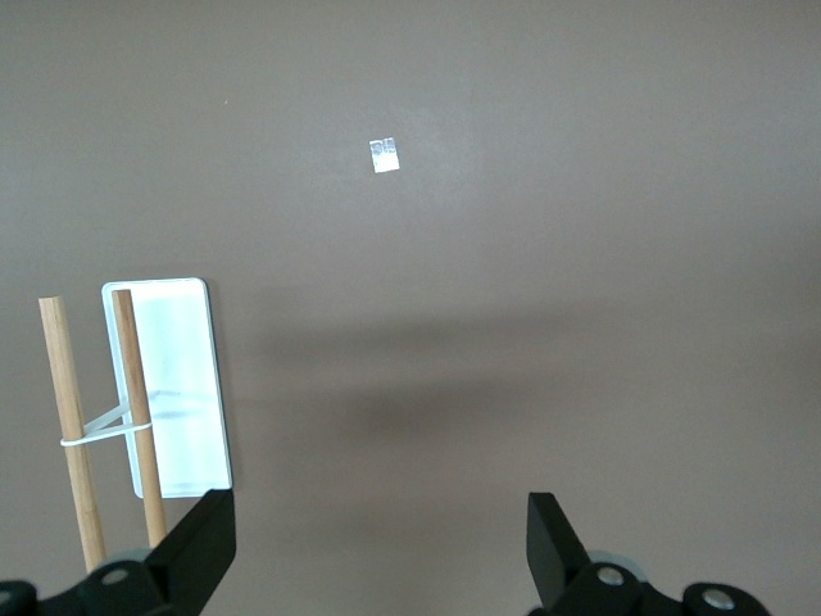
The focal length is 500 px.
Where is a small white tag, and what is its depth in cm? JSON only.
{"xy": [382, 148], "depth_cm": 48.5}
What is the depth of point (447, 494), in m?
0.545
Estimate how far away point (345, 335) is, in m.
0.517
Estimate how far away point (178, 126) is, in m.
0.483
